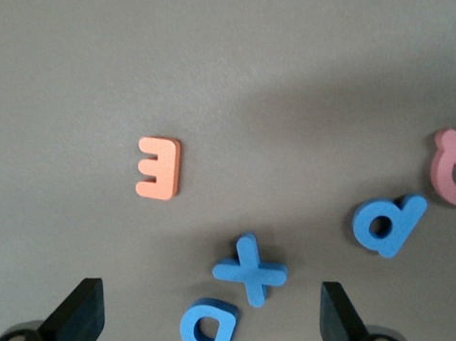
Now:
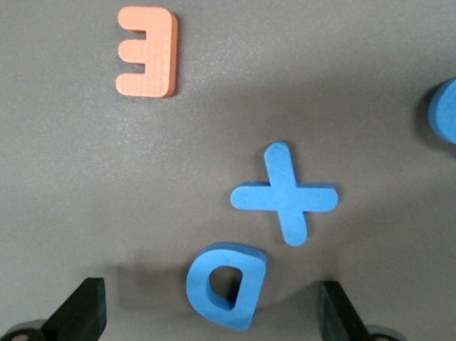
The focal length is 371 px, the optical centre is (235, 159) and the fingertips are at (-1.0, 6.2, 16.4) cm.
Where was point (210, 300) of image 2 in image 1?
[196, 339]
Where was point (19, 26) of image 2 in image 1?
[67, 143]
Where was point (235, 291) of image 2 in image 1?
[214, 334]
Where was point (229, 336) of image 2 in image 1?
out of view
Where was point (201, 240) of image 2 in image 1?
[191, 298]
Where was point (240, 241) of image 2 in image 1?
[219, 300]
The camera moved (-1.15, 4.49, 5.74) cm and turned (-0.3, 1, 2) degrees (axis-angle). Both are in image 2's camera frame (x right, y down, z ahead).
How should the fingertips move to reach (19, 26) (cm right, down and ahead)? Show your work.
Match in image 1: (67, 143)
Lens distortion: small
Without the rotation = (67, 143) rotated by (0.3, -1, -2) degrees = (59, 147)
Disparity in y = 147 - 26 = 121 px
Pixels from centre = 147 - 159 = -12 px
Depth = (focal length * move down - pixels from centre * move ahead) / disparity = (371 * 4.49 - (-12) * 5.74) / 121 = (1665.79 - (-68.88)) / 121 = 1734.67 / 121 = 14.3 cm
Right of the camera = (x - centre x) * depth / focal length = (19 - 235) * 14.3 / 371 = -8.3 cm
Down from the camera = (y - centre y) * depth / focal length = (26 - 159) * 14.3 / 371 = -5.1 cm
Offset = (right, down, depth) - fingertips = (-8.3, -5.1, 14.3) - (-1.0, 6.2, 16.4) = (-7.3, -11.3, -2.1) cm
Is that point where the fingertips would close? no
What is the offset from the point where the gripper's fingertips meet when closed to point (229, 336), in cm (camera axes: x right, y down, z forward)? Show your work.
Match in image 1: out of view, so can't triangulate
Depth ~ 15.1 cm
Right of the camera = (x - centre x) * depth / focal length = (229 - 235) * 15.1 / 371 = -0.2 cm
Down from the camera = (y - centre y) * depth / focal length = (336 - 159) * 15.1 / 371 = 7.2 cm
Offset = (right, down, depth) - fingertips = (-0.2, 7.2, 15.1) - (-1.0, 6.2, 16.4) = (0.8, 1.0, -1.3) cm
Is that point where the fingertips would close? yes
